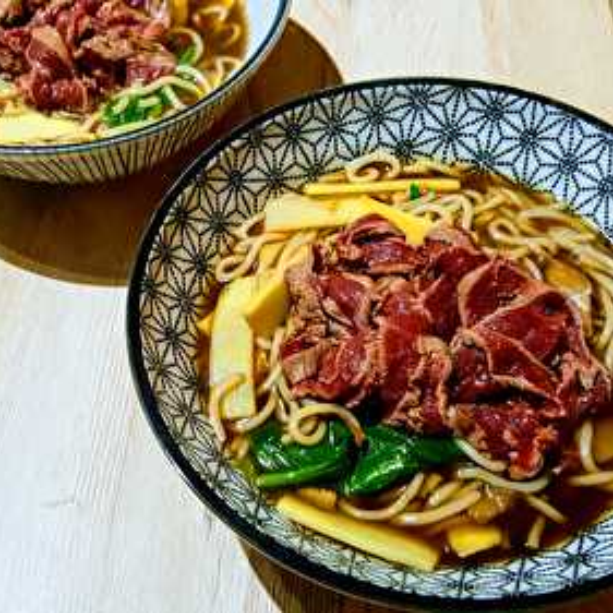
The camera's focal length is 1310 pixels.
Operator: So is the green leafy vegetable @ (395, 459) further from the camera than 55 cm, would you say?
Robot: No.
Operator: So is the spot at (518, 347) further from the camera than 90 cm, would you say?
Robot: No.
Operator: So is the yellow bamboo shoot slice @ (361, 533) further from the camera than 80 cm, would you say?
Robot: No.
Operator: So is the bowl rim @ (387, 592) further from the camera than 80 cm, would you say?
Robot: No.
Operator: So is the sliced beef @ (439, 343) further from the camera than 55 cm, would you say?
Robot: No.
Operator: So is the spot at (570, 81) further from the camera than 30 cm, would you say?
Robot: Yes.
